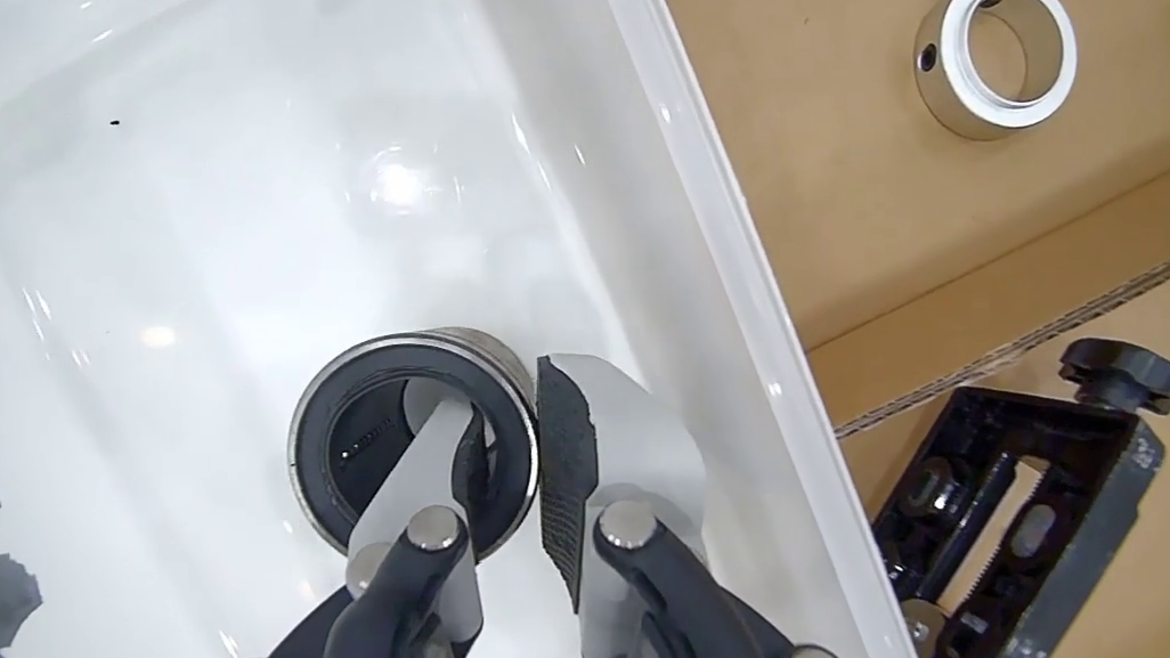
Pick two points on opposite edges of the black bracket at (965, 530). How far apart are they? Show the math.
Real size ≈ 6.2 cm
Opposite edges: (888, 499), (1096, 583)
Apparent size = √((1096 - 888)² + (583 - 499)²) = 224 px
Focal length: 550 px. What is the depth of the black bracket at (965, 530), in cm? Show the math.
Depth = focal length × real size / apparent size = 550 × 6.2 / 224 = 15.2 cm
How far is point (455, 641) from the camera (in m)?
0.09
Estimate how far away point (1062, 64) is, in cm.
15.8
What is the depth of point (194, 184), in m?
0.17
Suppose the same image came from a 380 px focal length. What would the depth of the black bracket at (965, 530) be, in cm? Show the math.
Depth = focal length × real size / apparent size = 380 × 6.2 / 224 = 10.5 cm
